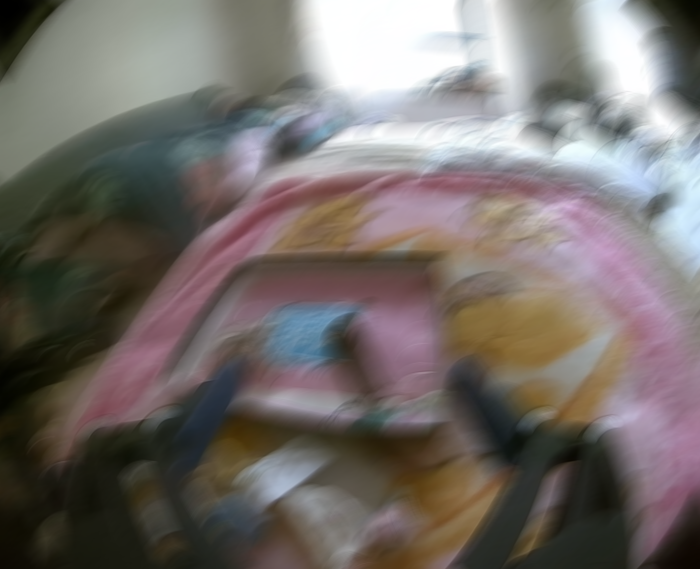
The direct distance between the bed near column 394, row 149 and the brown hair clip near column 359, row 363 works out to 95.6 cm.
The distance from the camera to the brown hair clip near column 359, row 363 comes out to 26.4 cm.
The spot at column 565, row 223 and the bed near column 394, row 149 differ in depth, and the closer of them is the spot at column 565, row 223.
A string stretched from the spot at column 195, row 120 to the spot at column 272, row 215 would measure 153.3 cm.
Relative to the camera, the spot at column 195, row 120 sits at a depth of 137.9 cm.
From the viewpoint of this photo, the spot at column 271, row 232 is 54.7 cm away.
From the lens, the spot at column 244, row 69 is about 194.2 cm away.
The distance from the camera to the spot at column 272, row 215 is 60.8 cm.
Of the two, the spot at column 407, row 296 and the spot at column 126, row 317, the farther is the spot at column 126, row 317.
